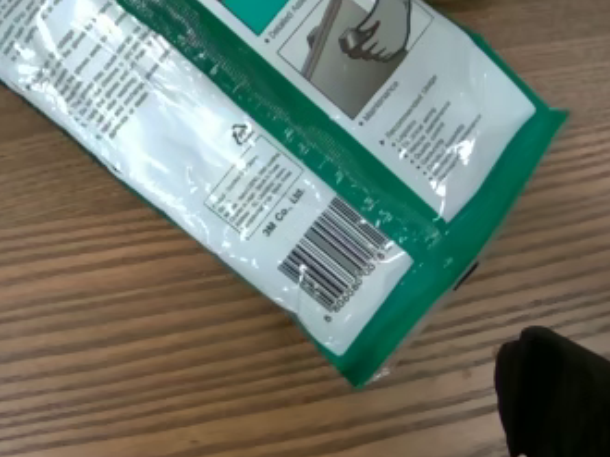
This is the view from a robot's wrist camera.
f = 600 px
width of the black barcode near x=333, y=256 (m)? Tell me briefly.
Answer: 0.03 m wide.
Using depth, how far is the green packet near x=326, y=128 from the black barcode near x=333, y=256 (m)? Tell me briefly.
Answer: Approximately 0.05 m.
